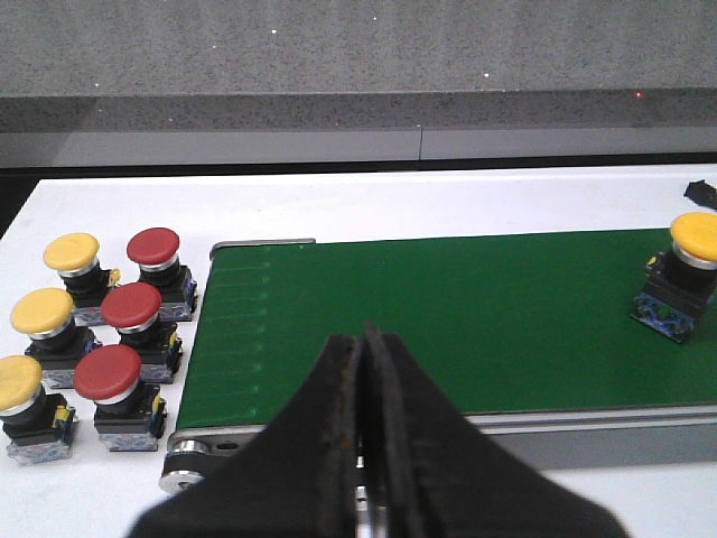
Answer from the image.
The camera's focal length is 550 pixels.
What's the range from the camera to the spot at pixel (473,152)? Reply in plain English.
Depth: 24 in.

Is the spot at pixel (431,161) farther from the camera than the spot at pixel (16,368), or is it the other way around? Reply in plain English.
The spot at pixel (431,161) is more distant.

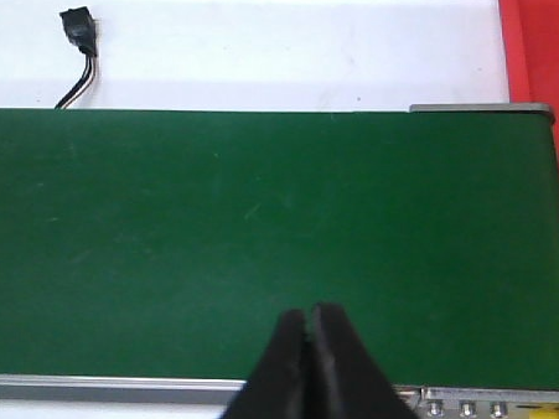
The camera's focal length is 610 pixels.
What's the range from the camera to the spot at pixel (165,301)? Reply in plain English.
Depth: 12 in.

Is the spot at pixel (273,39) farther from the camera than the spot at pixel (200,138), or is it the other way around? Reply in plain English.
The spot at pixel (273,39) is more distant.

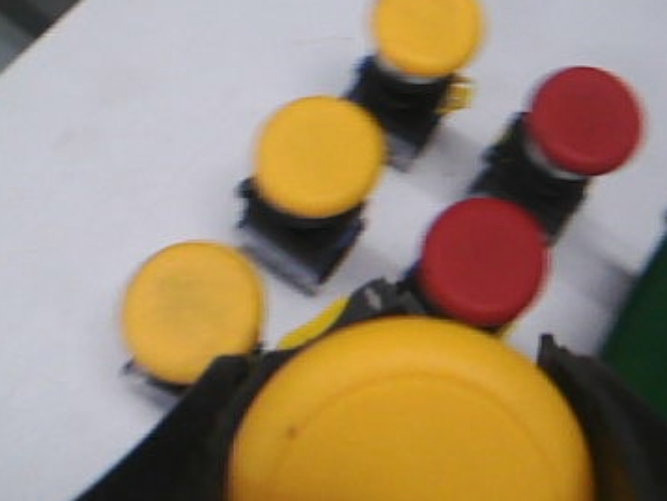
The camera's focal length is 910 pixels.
What's the range from the camera to the spot at pixel (439,204)? Reply in plain English.
Depth: 14 in.

Is the spot at pixel (445,172) farther from the camera than the spot at pixel (423,292), or is it the other way around? Reply in plain English.
The spot at pixel (445,172) is more distant.

